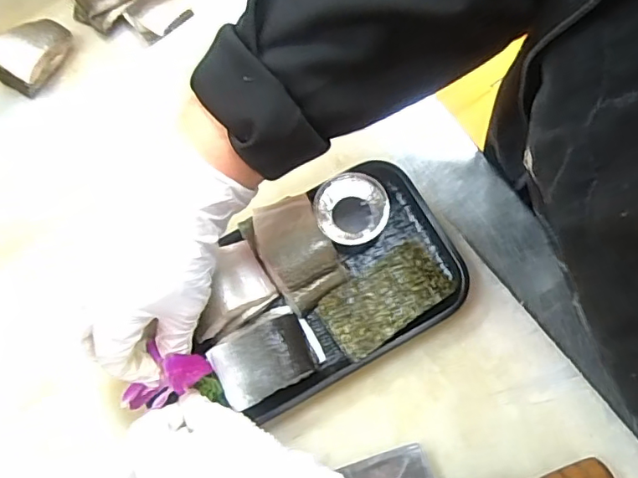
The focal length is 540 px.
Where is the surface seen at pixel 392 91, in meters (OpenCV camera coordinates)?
(0.041, -0.082, 0.301)

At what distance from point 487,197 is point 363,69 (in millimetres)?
203

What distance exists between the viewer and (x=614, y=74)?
0.194 meters

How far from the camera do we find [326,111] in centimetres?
29.9

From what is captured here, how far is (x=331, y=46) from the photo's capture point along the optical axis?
276 mm

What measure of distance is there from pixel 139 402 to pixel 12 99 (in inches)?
12.40

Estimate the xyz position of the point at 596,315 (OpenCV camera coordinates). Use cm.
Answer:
(11.0, 3.0, 21.1)

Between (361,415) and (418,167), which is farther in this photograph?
(418,167)

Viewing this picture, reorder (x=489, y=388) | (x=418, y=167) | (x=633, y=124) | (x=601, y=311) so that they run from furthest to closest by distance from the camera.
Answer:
(x=418, y=167) > (x=489, y=388) > (x=601, y=311) > (x=633, y=124)

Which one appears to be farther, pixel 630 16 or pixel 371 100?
pixel 371 100

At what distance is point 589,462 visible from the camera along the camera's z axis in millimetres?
345

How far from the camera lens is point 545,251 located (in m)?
0.434

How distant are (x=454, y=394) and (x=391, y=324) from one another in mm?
71

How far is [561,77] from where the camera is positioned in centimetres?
22.9

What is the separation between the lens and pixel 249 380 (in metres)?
0.354

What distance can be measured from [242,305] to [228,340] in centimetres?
2.5

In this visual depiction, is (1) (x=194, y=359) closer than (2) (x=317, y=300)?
Yes

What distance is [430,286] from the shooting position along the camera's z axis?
0.383 metres

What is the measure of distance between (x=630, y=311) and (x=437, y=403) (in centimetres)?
21.0

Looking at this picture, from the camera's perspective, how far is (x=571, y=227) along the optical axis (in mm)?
204

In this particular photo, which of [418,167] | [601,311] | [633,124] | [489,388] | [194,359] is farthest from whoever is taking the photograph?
[418,167]

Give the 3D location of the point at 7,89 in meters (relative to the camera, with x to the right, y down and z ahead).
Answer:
(-0.281, -0.134, 0.497)

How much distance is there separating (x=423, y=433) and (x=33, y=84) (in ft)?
1.448
